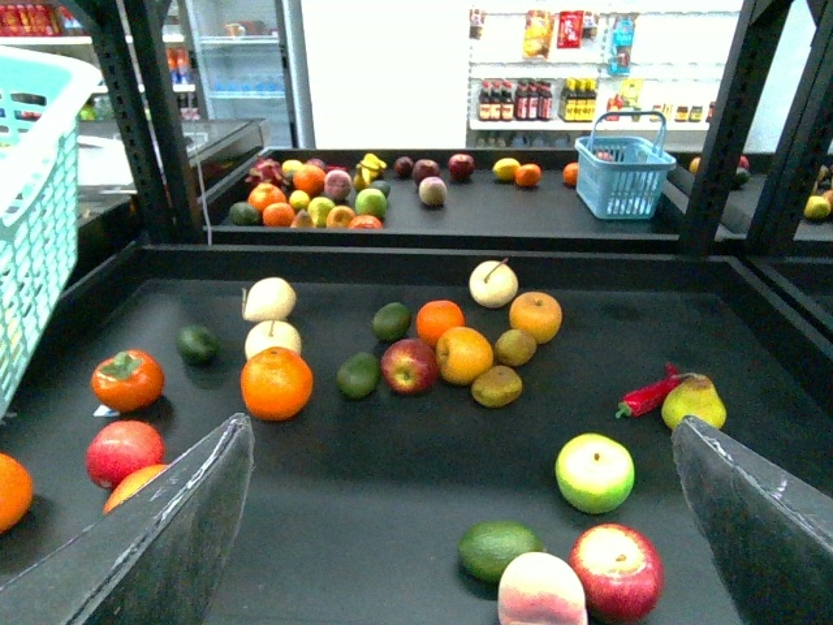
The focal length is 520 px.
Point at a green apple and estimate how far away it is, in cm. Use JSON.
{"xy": [595, 473], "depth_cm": 56.1}
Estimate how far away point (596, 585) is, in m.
0.453
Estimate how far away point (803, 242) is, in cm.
108.0
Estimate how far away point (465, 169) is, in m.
1.719
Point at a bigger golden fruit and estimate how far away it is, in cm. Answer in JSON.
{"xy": [462, 354], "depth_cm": 74.7}
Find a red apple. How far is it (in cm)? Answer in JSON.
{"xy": [616, 570], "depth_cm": 45.7}
